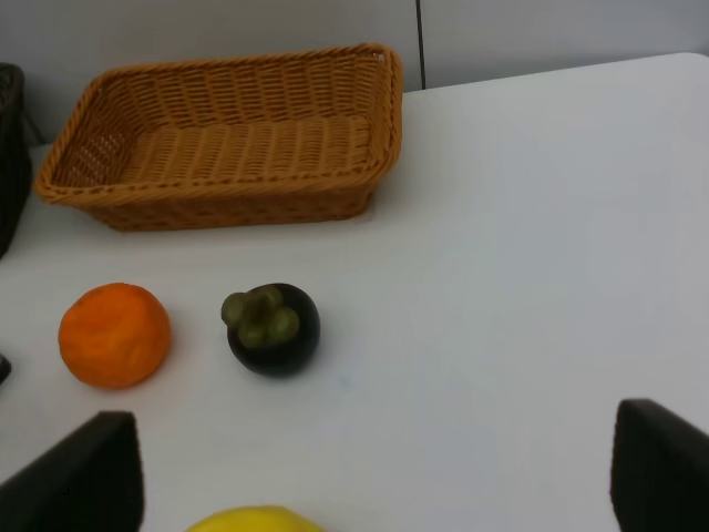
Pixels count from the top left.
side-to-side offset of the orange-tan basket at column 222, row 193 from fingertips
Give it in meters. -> 0.091 to the left
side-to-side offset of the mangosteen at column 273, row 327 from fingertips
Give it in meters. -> 0.046 to the left
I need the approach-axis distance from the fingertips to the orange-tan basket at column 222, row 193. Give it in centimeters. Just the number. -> 38.6
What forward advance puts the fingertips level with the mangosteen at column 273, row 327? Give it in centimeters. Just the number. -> 27.6
